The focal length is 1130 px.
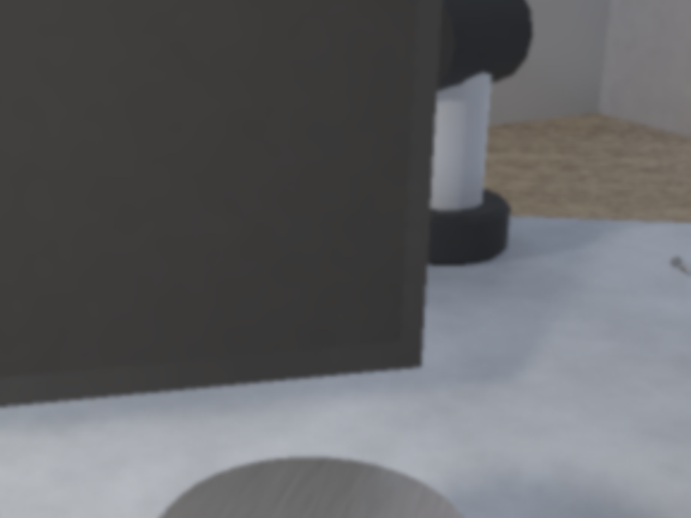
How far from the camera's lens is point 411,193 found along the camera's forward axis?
39.5 cm

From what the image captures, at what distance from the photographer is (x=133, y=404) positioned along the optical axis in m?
0.563

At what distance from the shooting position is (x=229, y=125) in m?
0.369

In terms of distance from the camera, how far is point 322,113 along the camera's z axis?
377mm

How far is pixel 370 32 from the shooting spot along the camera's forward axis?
0.373 meters

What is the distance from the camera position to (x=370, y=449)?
0.525 meters

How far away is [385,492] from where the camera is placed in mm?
261

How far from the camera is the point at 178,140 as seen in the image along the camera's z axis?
366 millimetres
